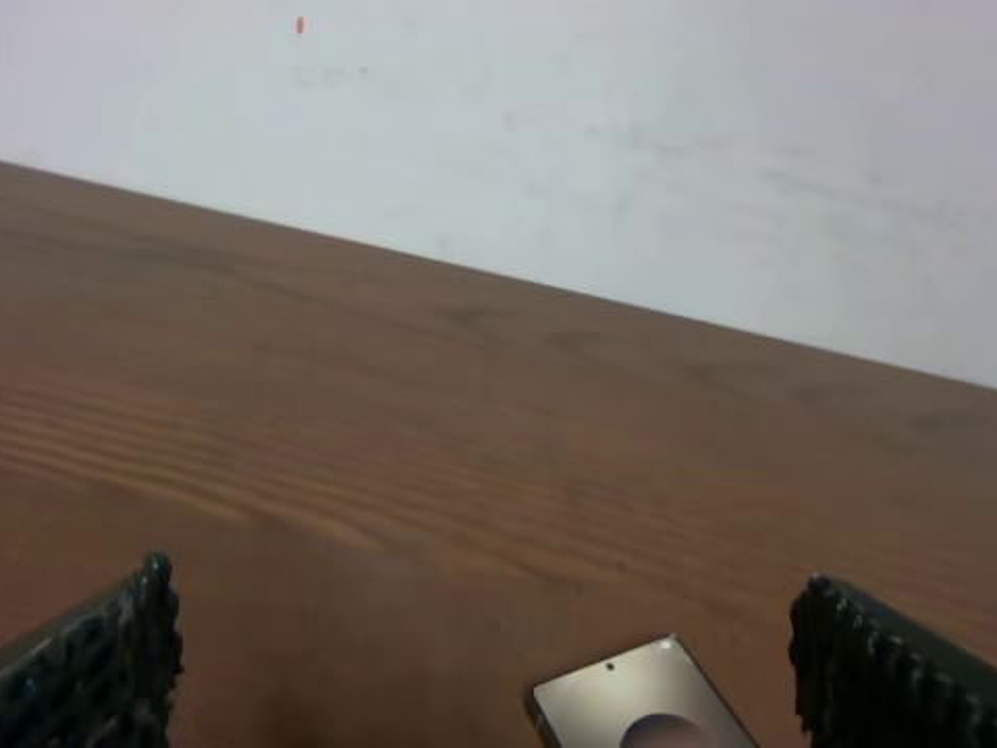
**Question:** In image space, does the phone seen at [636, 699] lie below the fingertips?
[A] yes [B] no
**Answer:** [A]

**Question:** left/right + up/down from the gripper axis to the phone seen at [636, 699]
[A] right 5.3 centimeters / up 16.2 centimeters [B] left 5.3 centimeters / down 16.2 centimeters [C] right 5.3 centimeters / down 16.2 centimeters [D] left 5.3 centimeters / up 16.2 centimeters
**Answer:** [C]

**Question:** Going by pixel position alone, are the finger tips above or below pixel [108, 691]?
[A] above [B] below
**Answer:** [A]

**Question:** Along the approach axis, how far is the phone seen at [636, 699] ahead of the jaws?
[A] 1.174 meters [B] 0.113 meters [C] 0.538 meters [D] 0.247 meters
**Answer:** [B]

